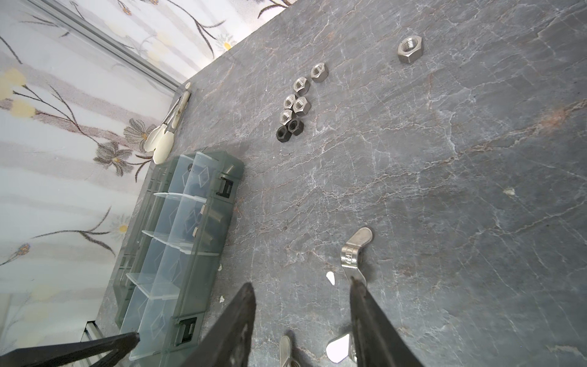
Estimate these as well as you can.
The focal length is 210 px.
1. Suppose a haze effect is added that grows stronger toward the top of the picture; which of the silver nut at <410, 49> or the black hex nut at <282, 134> looks hazier?
The silver nut
2. If this photo were mirrored left-to-right, would the black hex nut at <282, 134> appear on the right or left of the silver nut at <410, 49>?
Right
3. Quick one, camera's view: which side of the silver nut at <410, 49> is closer to the gripper, left or right?
Left
4. Cropping away the upper part of the picture bit by bit, which of the black hex nut at <282, 134> or the silver nut at <410, 49> is the last to remain?
The black hex nut
